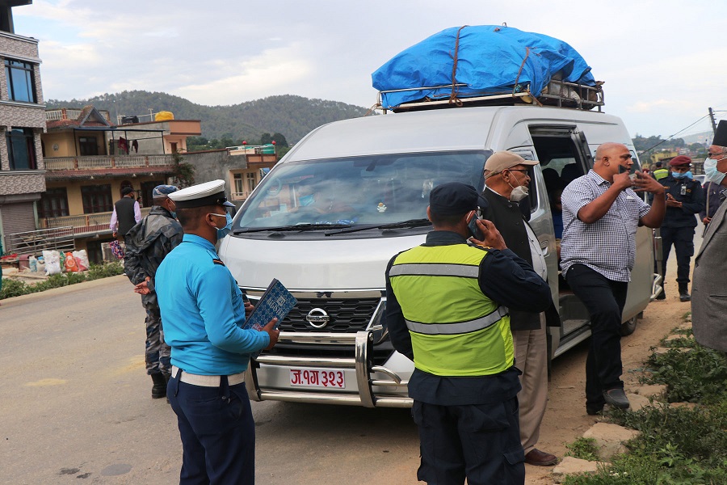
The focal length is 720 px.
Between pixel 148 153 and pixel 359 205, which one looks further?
pixel 148 153

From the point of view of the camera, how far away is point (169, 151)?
56875 mm

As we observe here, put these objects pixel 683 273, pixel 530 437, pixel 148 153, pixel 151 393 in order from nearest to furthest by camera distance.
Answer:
pixel 530 437 → pixel 151 393 → pixel 683 273 → pixel 148 153

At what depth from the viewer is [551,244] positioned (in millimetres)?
5621

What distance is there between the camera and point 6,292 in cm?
1503

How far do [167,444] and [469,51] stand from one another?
14.5 feet

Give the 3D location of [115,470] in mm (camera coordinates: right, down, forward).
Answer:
(-1649, 1514, 4781)

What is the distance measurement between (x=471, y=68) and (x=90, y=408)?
15.1ft

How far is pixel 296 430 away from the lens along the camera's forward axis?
17.7ft

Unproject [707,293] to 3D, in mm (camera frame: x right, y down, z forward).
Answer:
(2053, 302, 4289)

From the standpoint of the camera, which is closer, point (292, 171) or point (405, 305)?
point (405, 305)

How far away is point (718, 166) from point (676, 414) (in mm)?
1619

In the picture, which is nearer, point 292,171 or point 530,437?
point 530,437

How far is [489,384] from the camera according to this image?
2.96m

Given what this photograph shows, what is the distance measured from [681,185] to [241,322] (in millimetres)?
8632

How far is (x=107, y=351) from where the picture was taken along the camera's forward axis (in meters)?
8.37

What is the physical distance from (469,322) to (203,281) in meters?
1.17

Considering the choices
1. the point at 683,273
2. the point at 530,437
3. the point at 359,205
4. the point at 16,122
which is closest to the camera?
the point at 530,437

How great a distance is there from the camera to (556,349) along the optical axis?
224 inches

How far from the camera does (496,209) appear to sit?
431cm

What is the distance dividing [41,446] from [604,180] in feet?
15.0

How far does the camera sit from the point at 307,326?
4.77 m

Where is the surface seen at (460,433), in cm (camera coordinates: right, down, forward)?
(40, 80, 301)
